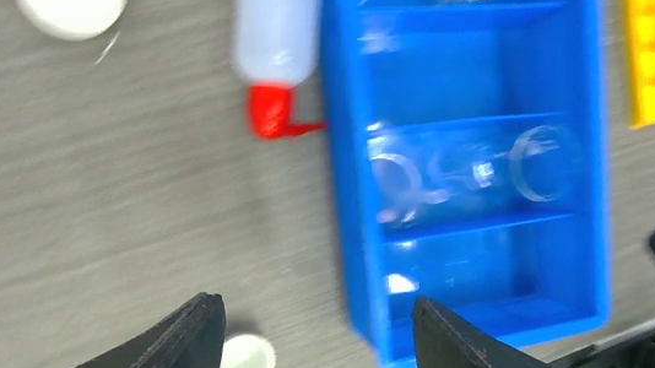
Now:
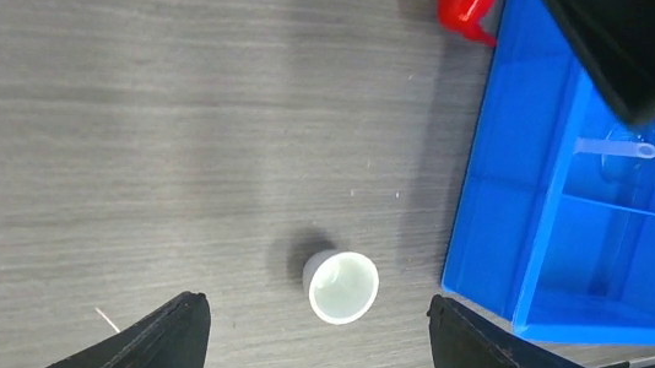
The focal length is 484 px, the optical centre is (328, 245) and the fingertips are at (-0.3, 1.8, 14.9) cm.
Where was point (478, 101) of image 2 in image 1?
[327, 175]
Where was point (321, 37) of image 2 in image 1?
[177, 178]
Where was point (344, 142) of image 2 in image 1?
[221, 248]
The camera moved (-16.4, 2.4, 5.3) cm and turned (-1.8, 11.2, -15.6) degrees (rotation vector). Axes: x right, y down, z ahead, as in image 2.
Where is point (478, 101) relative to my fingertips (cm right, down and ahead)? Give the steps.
Match in image 1: (327, 175)
Lens distortion: small
Without the rotation = (327, 175) rotated by (1.8, -11.2, 15.6) degrees = (254, 148)
Disparity in x = 254 - 478 = -224 px
Pixels from centre = 254 - 328 = -74 px
Depth = (focal length * move right - pixels from centre * move ahead) / disparity = (484 * (-16.4) - (-74) * 5.3) / (-224) = (-7937.6 - (-392.2)) / (-224) = -7545.4 / (-224) = 33.7 cm
Right of the camera: about 10.6 cm
Down from the camera: about -10.1 cm
From the fingertips = (right, down, depth) - fingertips = (10.6, -10.1, 33.7) - (-0.3, 1.8, 14.9) = (10.9, -11.9, 18.8) cm
Between the fingers? no
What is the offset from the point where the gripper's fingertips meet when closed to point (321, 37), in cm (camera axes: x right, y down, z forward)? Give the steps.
Match in image 1: (177, 178)
Lens distortion: small
Without the rotation = (177, 178) rotated by (1.8, -11.2, 15.6) degrees = (94, 101)
Disparity in x = 94 - 321 = -227 px
Pixels from centre = 94 - 328 = -234 px
Depth = (focal length * move right - pixels from centre * move ahead) / disparity = (484 * (-16.4) - (-234) * 5.3) / (-227) = (-7937.6 - (-1240.2)) / (-227) = -6697.4 / (-227) = 29.5 cm
Right of the camera = (x - centre x) * depth / focal length = (321 - 328) * 29.5 / 484 = -0.4 cm
Down from the camera = (y - centre y) * depth / focal length = (37 - 245) * 29.5 / 484 = -12.7 cm
From the fingertips = (right, down, depth) - fingertips = (-0.4, -12.7, 29.5) - (-0.3, 1.8, 14.9) = (-0.1, -14.5, 14.6) cm
Between the fingers? no
